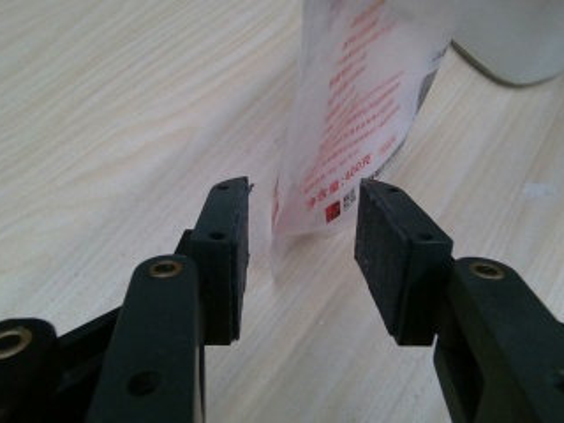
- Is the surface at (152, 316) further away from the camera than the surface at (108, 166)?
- No
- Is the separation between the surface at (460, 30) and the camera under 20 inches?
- Yes
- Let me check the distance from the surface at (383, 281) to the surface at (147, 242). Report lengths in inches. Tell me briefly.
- Roughly 5 inches.
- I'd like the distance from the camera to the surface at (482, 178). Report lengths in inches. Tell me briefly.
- About 8 inches from the camera.
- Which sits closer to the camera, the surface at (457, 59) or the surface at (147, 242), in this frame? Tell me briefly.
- The surface at (147, 242).
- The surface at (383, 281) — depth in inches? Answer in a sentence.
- It's roughly 4 inches from the lens.
